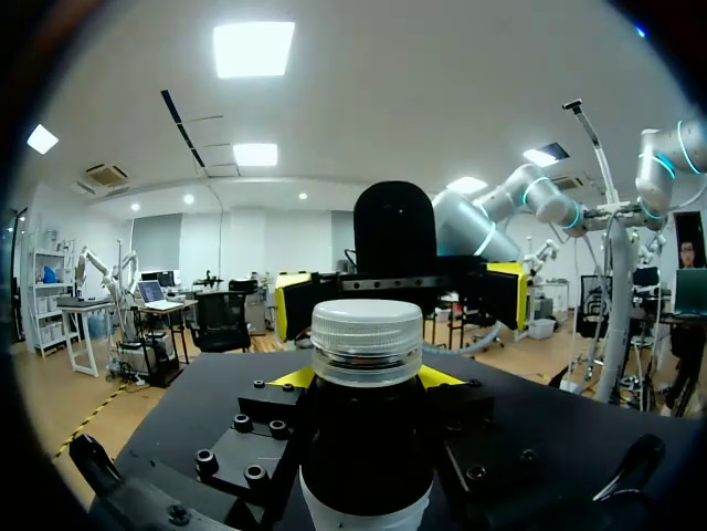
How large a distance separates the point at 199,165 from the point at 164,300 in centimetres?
160.5

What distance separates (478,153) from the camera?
91.81 inches

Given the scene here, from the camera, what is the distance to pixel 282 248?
150.08 inches

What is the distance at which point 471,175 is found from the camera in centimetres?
297.2

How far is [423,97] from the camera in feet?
4.884

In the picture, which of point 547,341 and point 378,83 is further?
point 547,341

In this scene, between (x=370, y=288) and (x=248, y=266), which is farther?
(x=248, y=266)

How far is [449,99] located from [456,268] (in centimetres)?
205.5

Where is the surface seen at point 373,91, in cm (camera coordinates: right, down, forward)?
(10.3, -142.5, 143.2)

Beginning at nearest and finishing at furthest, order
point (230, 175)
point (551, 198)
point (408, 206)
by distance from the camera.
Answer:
point (408, 206), point (551, 198), point (230, 175)

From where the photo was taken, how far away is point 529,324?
2945 millimetres

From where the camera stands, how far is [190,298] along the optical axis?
8.322 feet

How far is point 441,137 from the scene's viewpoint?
209.7 centimetres

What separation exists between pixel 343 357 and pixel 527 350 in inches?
134.44

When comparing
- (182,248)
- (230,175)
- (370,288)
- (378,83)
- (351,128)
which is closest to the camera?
(370,288)

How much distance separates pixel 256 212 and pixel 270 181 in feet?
3.458

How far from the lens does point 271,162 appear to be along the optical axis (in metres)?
2.360

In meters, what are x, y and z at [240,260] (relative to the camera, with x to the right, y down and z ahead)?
(-1.977, -0.205, 3.490)

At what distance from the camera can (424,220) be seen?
207 mm

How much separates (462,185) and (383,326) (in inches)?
151.80

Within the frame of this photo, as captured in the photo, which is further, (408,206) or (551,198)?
(551,198)

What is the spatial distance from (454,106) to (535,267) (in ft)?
9.975

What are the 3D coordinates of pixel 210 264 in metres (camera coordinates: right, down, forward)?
(-2.474, -0.133, 3.292)
